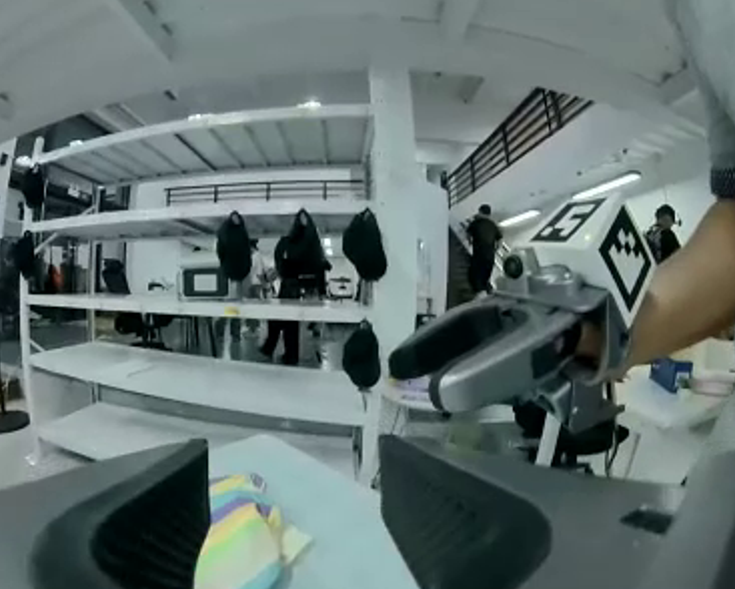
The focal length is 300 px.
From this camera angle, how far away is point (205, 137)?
48.28 inches

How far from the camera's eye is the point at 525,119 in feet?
13.29

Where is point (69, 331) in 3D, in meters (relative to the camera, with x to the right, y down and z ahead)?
(-4.538, 0.593, 3.186)

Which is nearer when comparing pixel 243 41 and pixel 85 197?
pixel 243 41

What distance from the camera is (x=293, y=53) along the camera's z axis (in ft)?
5.26

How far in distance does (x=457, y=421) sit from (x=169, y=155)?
2.35 m

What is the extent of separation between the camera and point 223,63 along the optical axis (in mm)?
1567

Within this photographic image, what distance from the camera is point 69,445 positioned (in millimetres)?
1037

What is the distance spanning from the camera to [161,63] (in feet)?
4.79

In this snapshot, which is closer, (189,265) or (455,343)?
(455,343)

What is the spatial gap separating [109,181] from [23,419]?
194.1 cm

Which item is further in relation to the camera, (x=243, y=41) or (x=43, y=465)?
(x=243, y=41)

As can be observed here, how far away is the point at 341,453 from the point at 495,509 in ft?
5.78

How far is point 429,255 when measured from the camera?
3.62m

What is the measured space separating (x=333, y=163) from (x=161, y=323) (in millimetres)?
2428

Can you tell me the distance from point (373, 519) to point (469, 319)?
513 millimetres

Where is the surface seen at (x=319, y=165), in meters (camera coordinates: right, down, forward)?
(-0.262, -0.772, 1.699)

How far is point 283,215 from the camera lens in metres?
1.15

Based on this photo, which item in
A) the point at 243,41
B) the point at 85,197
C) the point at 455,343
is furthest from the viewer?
the point at 85,197

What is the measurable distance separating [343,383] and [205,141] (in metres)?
1.44

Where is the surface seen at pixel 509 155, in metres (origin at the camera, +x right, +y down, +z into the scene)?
(2.318, -2.157, 4.547)

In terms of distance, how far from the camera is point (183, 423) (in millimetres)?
1605

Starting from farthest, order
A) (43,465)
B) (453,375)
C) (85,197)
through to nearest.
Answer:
(85,197) → (43,465) → (453,375)
